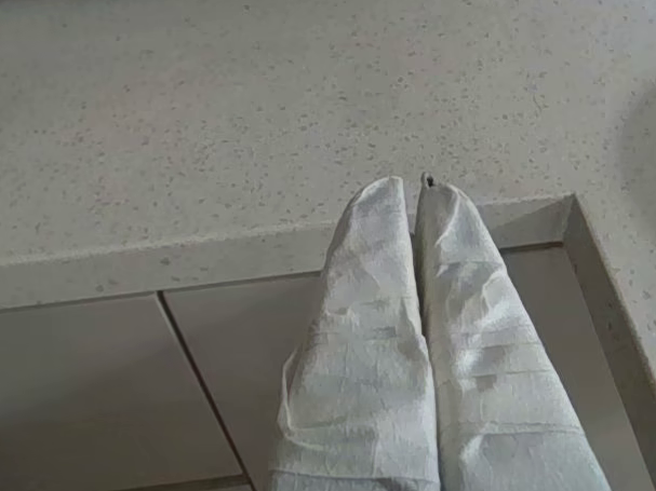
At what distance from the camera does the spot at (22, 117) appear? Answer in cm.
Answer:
I'd estimate 38.4 centimetres.
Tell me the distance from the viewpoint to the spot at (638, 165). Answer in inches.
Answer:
That's 13.3 inches.
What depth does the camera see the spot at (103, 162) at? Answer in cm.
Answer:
36.3 centimetres or so.
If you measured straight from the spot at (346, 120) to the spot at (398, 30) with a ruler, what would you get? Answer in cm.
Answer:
The distance is about 7.8 centimetres.
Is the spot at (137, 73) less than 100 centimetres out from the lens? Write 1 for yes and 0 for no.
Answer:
1
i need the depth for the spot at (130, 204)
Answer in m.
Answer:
Close to 0.348 metres.
